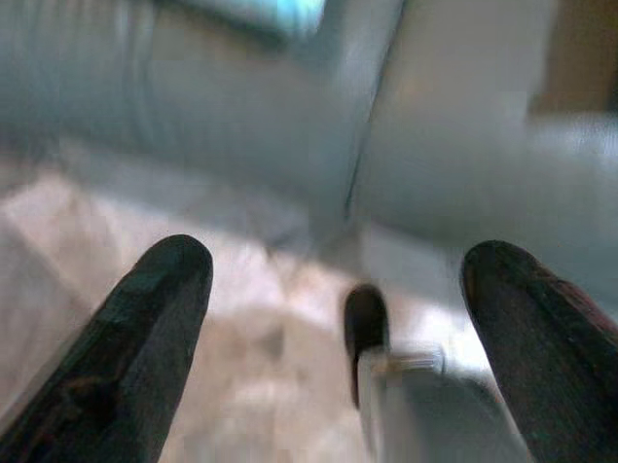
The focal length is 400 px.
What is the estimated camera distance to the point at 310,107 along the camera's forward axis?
248mm

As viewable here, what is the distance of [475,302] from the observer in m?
0.096

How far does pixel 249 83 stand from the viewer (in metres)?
0.248

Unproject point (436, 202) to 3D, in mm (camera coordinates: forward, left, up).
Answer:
(257, -83, 19)

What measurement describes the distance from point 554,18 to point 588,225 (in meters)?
0.123

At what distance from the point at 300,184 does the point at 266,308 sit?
408 mm

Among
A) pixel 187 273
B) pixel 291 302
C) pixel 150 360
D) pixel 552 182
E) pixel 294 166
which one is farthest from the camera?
pixel 291 302

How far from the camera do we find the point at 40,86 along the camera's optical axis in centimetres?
30.2

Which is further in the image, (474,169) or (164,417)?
(474,169)

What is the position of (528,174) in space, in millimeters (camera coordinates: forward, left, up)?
(227, -127, 33)

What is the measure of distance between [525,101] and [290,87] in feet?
0.450

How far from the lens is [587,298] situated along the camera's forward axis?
7.1 cm

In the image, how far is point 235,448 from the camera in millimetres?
623

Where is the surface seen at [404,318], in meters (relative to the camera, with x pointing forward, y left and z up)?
(0.624, -0.150, -0.138)

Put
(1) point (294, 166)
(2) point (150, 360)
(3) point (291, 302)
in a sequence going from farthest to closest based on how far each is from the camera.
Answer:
(3) point (291, 302)
(1) point (294, 166)
(2) point (150, 360)

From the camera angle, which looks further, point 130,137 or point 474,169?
point 130,137

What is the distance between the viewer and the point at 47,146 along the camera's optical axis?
30.72 inches

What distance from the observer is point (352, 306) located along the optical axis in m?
0.638

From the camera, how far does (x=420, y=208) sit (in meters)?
0.264

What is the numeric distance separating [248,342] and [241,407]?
3.95 inches

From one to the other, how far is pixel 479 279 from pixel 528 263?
0.014 metres

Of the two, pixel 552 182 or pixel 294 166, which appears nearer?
pixel 552 182

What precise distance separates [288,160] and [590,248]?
197 mm
